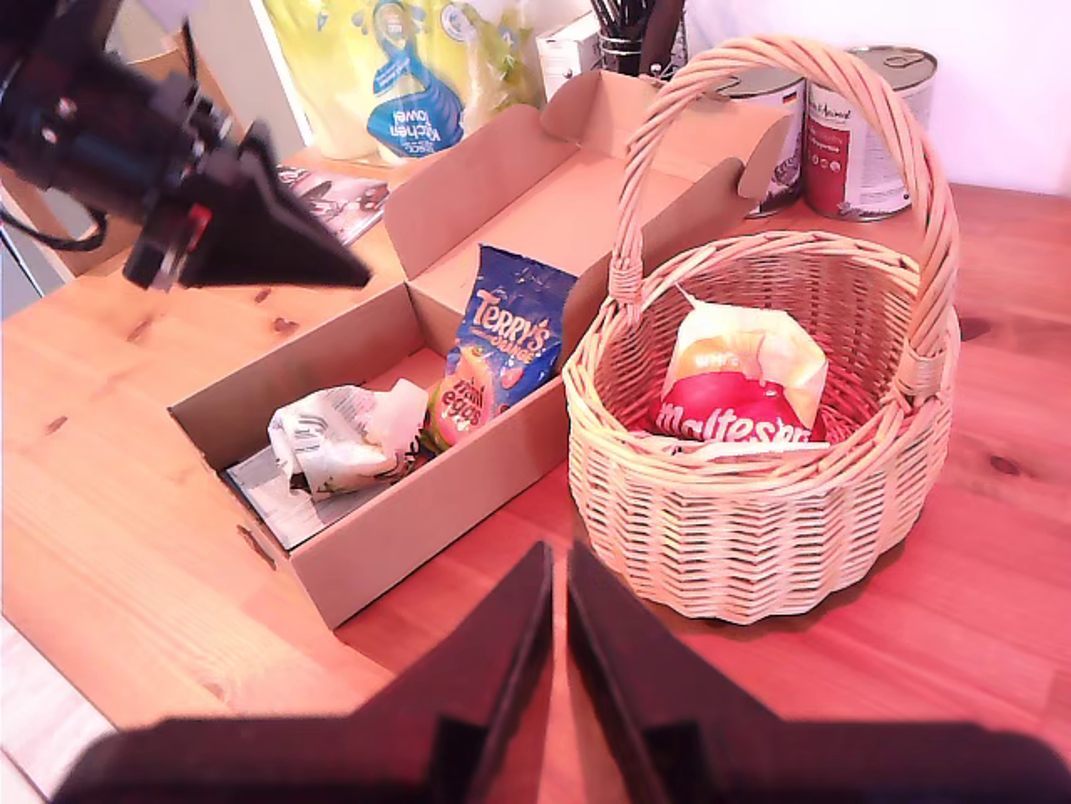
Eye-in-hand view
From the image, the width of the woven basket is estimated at 17.5 cm.
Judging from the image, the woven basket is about 25.7 cm long.
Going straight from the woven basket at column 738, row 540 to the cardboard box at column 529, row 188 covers 40.3 cm.
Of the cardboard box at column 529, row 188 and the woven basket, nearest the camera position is the woven basket.
